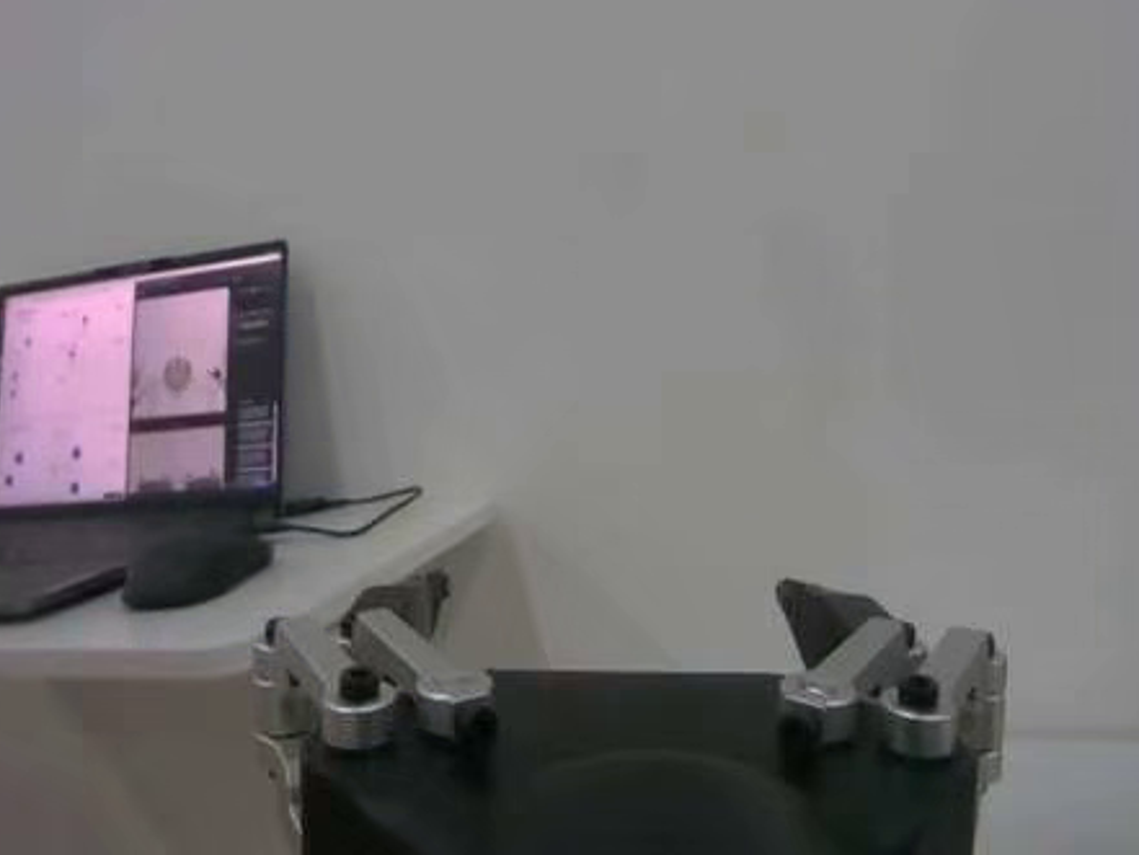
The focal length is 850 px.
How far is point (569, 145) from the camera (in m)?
0.721
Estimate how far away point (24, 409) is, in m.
0.859
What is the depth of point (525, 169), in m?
0.735
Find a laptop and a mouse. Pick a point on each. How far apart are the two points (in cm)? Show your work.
Laptop: pixel (133, 450), depth ≈ 80.7 cm
Mouse: pixel (192, 569), depth ≈ 51.8 cm
Difference in the image plane ≈ 19.7 cm
Depth difference = 80.7 − 51.8 = 28.9 cm
Straight-line distance = √(difference in the image plane² + depth difference²) = √(19.7² + 28.9²) = 35.0 cm
